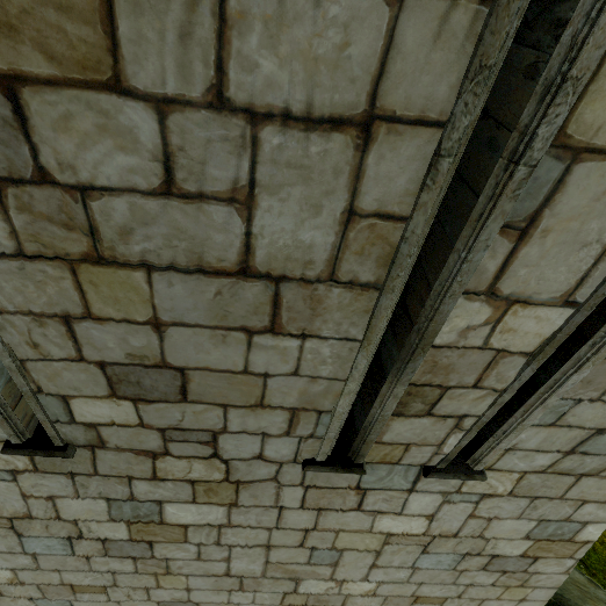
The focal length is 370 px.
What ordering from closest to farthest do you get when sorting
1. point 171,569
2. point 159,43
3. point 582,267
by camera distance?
point 159,43 → point 582,267 → point 171,569

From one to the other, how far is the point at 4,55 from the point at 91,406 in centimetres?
198

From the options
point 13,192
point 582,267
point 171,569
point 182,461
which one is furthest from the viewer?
point 171,569

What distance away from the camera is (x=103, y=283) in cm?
164

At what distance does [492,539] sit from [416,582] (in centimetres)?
108

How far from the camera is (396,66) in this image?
1123mm

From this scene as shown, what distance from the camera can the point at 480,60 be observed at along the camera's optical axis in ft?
3.64

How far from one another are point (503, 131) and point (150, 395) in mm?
2218

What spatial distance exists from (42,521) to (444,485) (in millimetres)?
3550

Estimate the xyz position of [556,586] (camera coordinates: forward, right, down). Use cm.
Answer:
(446, 283, 319)

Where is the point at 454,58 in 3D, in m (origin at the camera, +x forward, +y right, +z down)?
(1.12, 0.44, -0.72)

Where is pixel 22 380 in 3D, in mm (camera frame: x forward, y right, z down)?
(2082, -1651, 452)

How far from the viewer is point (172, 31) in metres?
1.02

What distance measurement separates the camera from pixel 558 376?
229 centimetres

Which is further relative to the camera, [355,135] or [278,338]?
[278,338]

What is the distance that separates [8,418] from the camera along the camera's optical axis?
240 centimetres

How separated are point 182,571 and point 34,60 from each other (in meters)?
4.57

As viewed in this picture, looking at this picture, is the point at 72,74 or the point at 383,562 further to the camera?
the point at 383,562

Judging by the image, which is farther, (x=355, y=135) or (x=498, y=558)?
(x=498, y=558)

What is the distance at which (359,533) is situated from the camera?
3.59 m

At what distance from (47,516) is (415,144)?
4.07 m

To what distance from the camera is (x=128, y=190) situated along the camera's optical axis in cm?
134

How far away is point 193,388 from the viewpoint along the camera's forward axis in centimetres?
221
